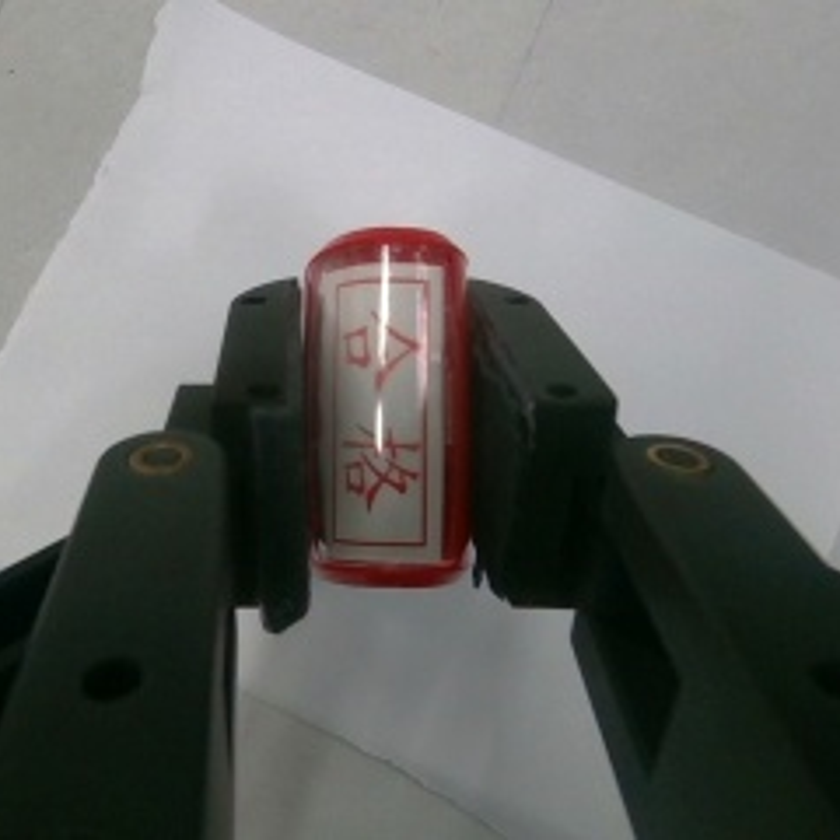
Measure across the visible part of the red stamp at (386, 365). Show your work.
True span ≈ 4.8 cm
Endpoints: (382, 228), (393, 585)
Span in pixels = √((393 - 382)² + (585 - 228)²) = 357 px
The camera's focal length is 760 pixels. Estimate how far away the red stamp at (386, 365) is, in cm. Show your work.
Depth = focal length · true span / span in pixels = 760 · 4.8 / 357 = 10.2 cm
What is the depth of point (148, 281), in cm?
13.3
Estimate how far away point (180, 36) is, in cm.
13.7
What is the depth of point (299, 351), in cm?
9.8
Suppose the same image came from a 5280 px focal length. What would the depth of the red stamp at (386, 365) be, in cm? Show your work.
Depth = focal length · true span / span in pixels = 5280 · 4.8 / 357 = 71.0 cm
